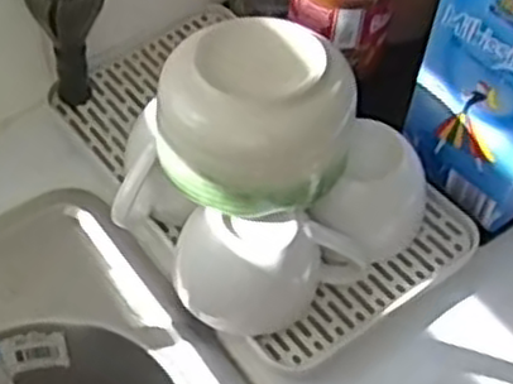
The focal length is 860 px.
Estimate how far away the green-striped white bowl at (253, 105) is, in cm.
52.7
